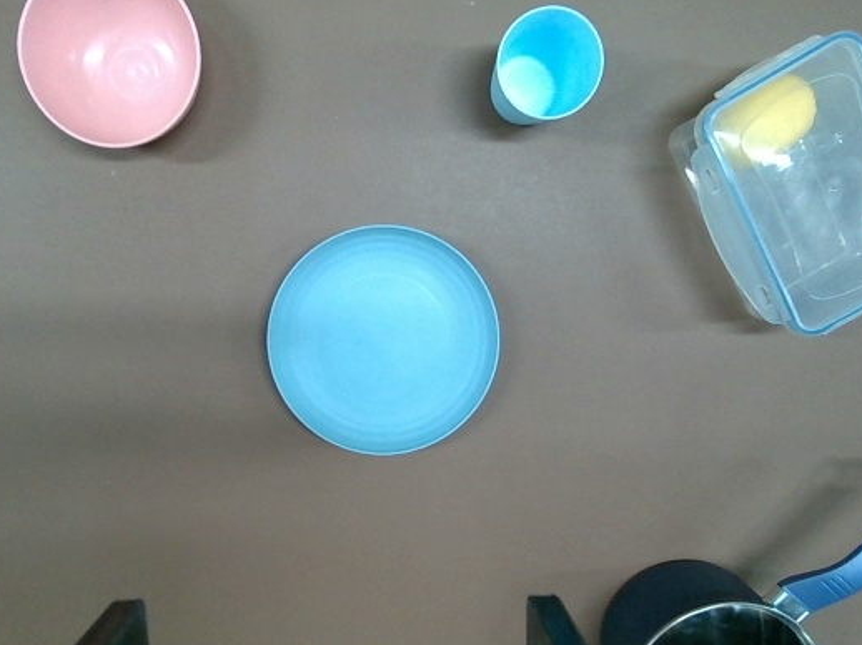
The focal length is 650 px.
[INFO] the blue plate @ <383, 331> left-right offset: 1.6 centimeters right
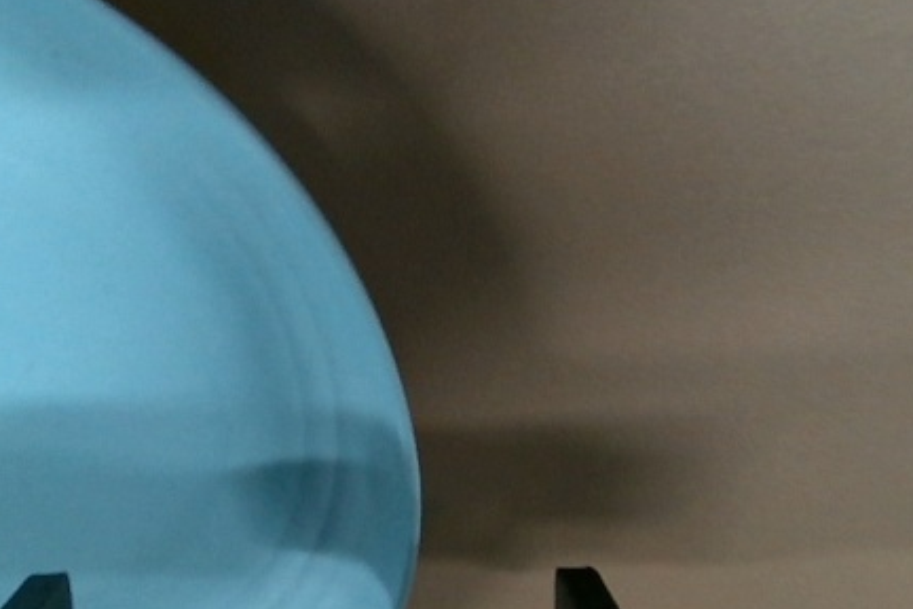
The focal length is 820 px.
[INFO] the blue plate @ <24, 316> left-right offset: 5.5 centimeters left
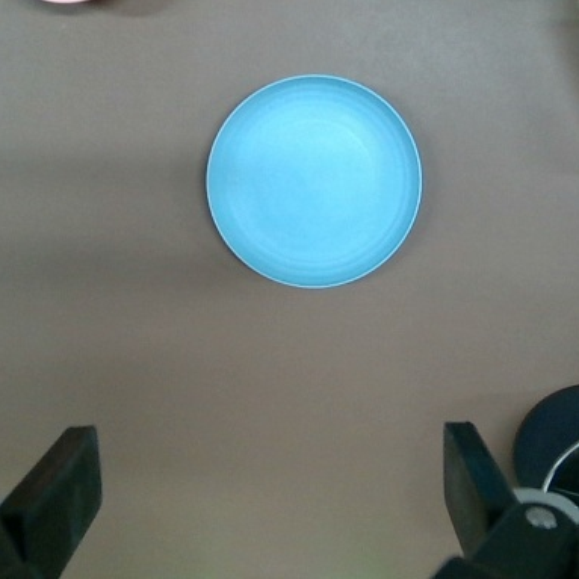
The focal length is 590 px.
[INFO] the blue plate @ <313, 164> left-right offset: 1.6 centimeters right
